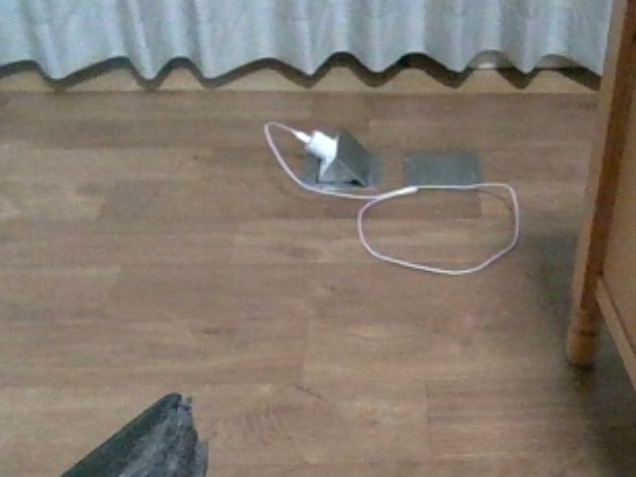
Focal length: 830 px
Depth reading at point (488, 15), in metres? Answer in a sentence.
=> Point (488, 15) appears at a camera distance of 1.60 m.
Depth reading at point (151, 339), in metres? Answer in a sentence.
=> Point (151, 339) appears at a camera distance of 1.01 m.
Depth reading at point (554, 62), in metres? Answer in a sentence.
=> Point (554, 62) appears at a camera distance of 1.67 m.
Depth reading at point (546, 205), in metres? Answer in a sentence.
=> Point (546, 205) appears at a camera distance of 1.23 m.
